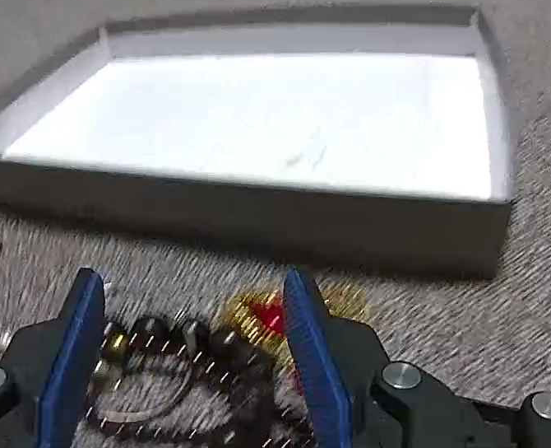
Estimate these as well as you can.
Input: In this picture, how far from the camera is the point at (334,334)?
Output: 3.8 inches
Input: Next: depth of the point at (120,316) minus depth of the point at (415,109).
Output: -3.3 inches
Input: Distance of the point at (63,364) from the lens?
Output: 3.3 inches
